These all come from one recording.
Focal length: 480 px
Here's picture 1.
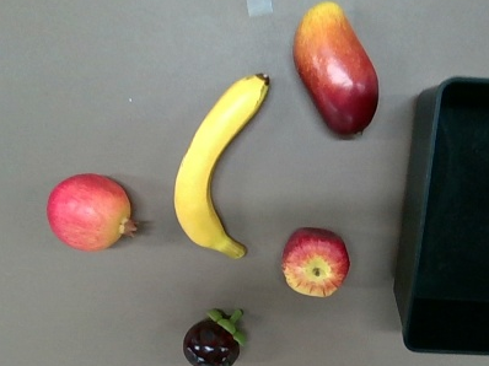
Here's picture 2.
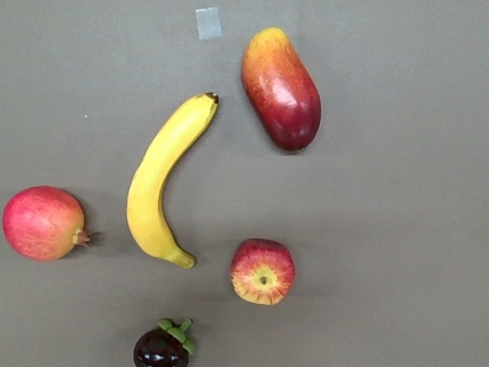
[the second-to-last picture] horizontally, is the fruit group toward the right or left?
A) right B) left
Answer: A) right
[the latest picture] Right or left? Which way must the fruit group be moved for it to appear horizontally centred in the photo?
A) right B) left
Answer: A) right
